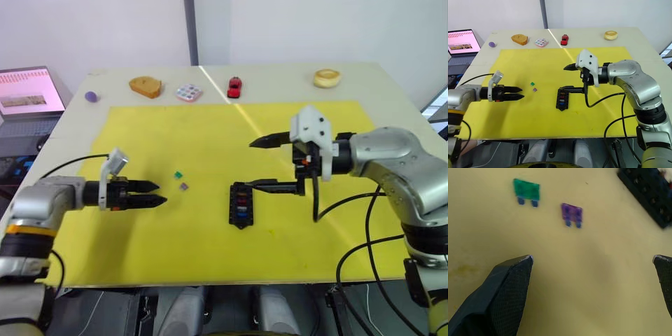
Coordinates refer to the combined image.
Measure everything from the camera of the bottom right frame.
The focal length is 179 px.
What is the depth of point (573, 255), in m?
0.132
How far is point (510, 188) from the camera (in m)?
0.129
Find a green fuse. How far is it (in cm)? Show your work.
Position in the image: (527, 190)
Edge pixels: (514, 190), (539, 195)
Apparent size = √((539 − 514)² + (195 − 190)²) = 25 px
True size ≈ 1.8 cm
Distance from the camera = focal length × true size ÷ apparent size = 179 × 1.8 ÷ 25 = 12.9 cm
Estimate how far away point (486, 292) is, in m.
0.061
